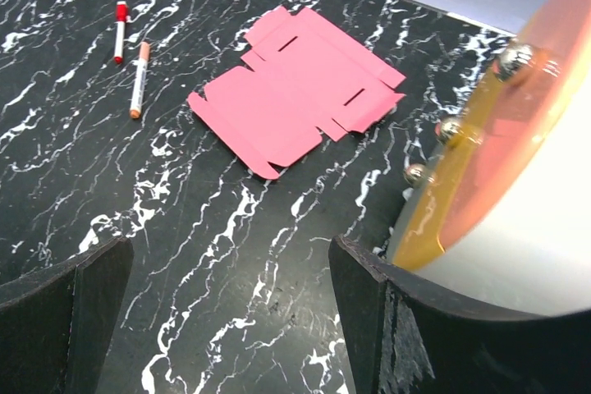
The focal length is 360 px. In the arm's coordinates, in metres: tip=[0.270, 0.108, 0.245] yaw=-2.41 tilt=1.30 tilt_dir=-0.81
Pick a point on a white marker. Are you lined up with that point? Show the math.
White marker: at (138, 89)
Where the gripper would land, going straight down: (255, 311)
Gap right in the picture: about -0.148 m
Gap up in the picture: about 0.281 m
Picture right, in the arm's axes = (cos(yaw), sin(yaw)) = (cos(-2.41), sin(-2.41)) = (-0.744, -0.668)
Picture up, in the arm's axes = (-sin(yaw), cos(yaw)) = (0.668, -0.744)
Move = gap right * picture right + gap up * picture up = -0.148 * (-0.744, -0.668) + 0.281 * (0.668, -0.744) = (0.298, -0.110) m
Goal = tip + move = (0.270, 0.108) + (0.298, -0.110) = (0.568, -0.002) m
Length of the move = sqrt(0.298^2 + (-0.110)^2) = 0.318 m
Lined up (within 0.02 m)? 0.318 >= 0.02, so no
